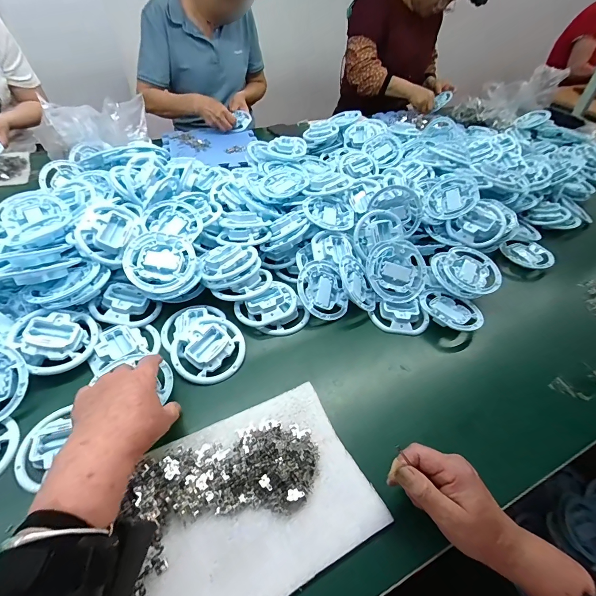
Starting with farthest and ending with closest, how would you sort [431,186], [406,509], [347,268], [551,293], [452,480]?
[431,186] → [551,293] → [347,268] → [406,509] → [452,480]

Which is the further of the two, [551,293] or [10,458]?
[551,293]

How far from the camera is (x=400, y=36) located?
1.327m

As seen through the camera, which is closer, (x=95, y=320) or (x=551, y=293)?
(x=95, y=320)

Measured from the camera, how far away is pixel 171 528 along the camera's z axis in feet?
1.108

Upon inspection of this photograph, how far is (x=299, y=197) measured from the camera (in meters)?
0.731

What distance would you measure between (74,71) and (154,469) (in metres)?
2.049

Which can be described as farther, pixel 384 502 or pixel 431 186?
pixel 431 186

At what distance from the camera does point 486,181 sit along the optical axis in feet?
2.308

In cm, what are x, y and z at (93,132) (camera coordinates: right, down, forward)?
(-44.5, -35.9, 71.8)

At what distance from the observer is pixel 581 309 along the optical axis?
0.624 m

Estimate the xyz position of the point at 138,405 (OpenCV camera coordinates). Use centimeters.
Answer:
(-15.8, 10.6, 32.8)

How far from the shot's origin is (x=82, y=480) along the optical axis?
253mm

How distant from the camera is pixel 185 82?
1193mm

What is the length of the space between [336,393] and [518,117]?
129.8cm

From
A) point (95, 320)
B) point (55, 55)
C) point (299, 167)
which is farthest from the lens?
point (55, 55)

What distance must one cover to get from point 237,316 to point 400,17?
1.432 meters

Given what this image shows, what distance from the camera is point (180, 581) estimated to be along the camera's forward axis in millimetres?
313

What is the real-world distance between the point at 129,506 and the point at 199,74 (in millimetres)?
1337

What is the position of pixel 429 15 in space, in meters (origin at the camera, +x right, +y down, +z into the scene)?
(0.492, -1.058, 1.238)

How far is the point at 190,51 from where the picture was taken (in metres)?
1.135

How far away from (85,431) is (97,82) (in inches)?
80.21

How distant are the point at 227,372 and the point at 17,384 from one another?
0.857ft
